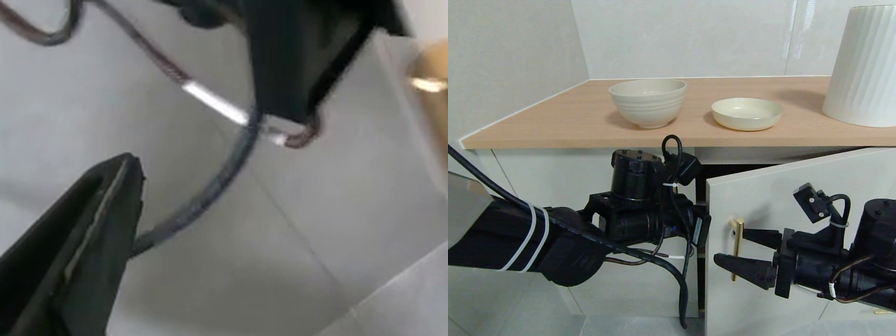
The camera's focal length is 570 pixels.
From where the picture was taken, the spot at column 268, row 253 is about 82.4 cm away.
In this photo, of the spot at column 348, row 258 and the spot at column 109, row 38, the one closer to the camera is the spot at column 109, row 38.
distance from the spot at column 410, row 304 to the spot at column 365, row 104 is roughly 34.6 cm
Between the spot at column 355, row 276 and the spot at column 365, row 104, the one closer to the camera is the spot at column 365, row 104.
